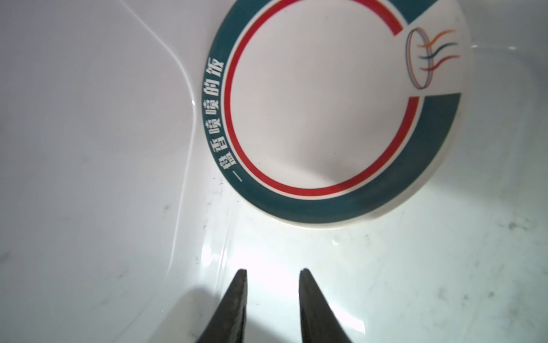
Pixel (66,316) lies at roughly 0.120 m from the camera.
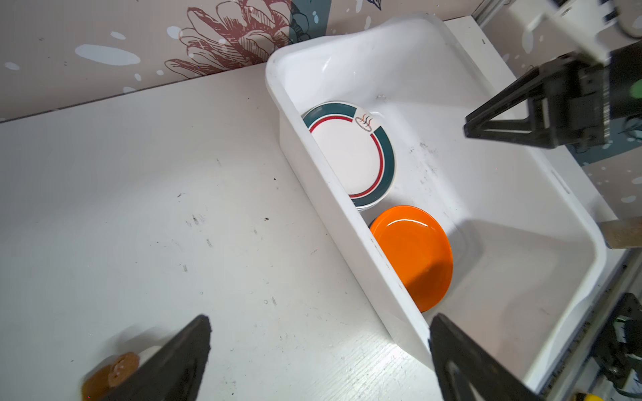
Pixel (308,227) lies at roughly 0.357 m from the camera.
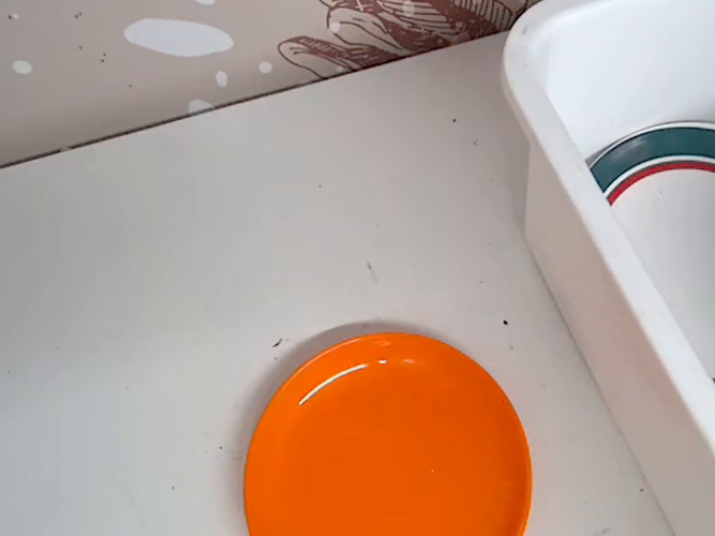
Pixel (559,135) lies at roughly 0.312 m from the camera.
